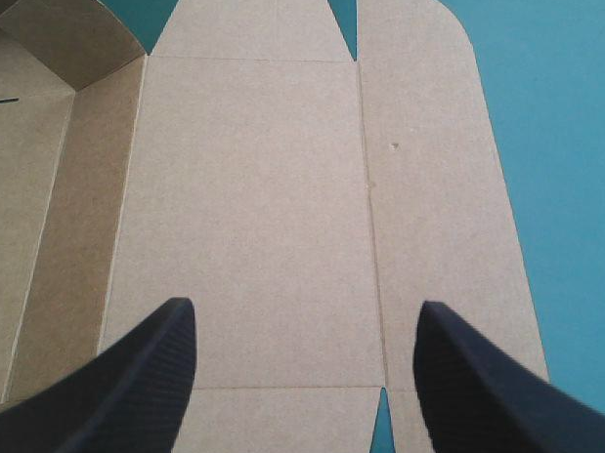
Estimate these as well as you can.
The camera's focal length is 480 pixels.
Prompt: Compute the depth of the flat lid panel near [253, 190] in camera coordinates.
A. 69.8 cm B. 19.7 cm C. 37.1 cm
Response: C. 37.1 cm

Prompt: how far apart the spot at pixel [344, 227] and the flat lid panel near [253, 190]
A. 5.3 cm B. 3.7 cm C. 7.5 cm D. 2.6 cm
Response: C. 7.5 cm

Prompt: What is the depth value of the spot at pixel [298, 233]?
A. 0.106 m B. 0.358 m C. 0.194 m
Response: B. 0.358 m

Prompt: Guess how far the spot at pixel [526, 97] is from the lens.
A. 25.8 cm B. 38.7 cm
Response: B. 38.7 cm

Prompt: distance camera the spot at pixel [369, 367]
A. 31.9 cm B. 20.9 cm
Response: A. 31.9 cm

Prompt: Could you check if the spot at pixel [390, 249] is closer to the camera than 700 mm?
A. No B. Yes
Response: B. Yes

